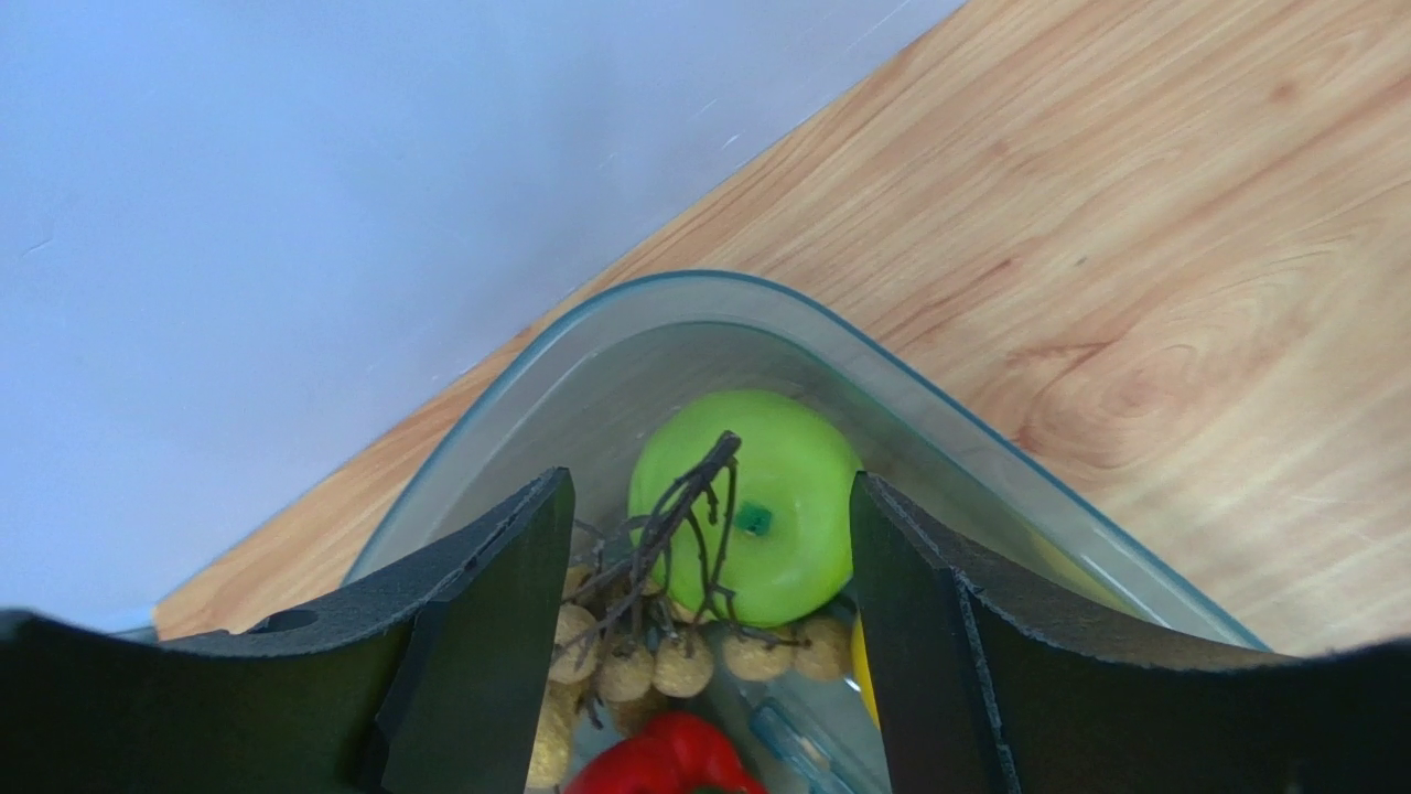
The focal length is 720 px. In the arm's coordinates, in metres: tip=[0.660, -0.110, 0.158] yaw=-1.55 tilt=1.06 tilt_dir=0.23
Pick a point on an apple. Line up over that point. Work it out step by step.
Apple: at (769, 514)
Spot straight below the gripper: (790, 500)
Offset right in the image ≈ -0.006 m
Offset up in the image ≈ -0.005 m
Image right, in the arm's axes = (cos(yaw), sin(yaw)) = (cos(-1.55), sin(-1.55)) = (0.021, -1.000)
Image up, in the arm's axes = (-sin(yaw), cos(yaw)) = (1.000, 0.021)
Move = offset right × image right + offset up × image up = -0.006 × (0.021, -1.000) + (-0.005) × (1.000, 0.021) = (-0.005, 0.006) m
Goal = tip + move = (0.660, -0.110) + (-0.005, 0.006) = (0.655, -0.104) m
Distance to move = √((-0.005)² + 0.006²) = 0.008 m
Lined up before the move (within 0.02 m)? 0.008 < 0.02, so yes
